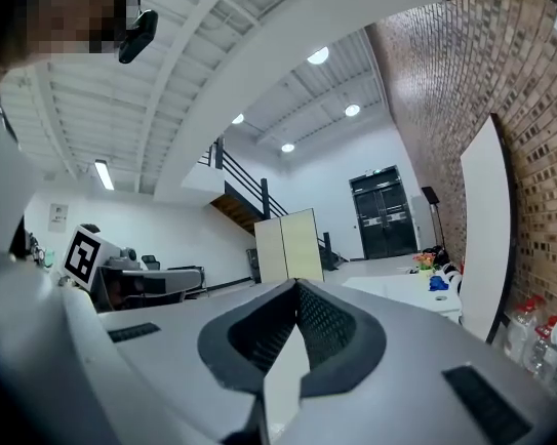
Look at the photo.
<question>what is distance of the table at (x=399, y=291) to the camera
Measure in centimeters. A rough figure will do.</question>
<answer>Approx. 78 centimeters</answer>
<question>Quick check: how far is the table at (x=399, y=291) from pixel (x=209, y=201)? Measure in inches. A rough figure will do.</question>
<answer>Approx. 171 inches</answer>
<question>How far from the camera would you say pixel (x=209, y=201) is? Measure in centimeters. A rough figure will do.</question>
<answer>Approx. 408 centimeters</answer>
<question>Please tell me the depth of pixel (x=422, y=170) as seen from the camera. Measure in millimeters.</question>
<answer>Approx. 2959 millimeters</answer>
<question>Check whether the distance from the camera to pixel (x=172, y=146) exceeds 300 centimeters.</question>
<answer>No</answer>
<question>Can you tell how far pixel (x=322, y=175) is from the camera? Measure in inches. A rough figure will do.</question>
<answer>Approx. 254 inches</answer>
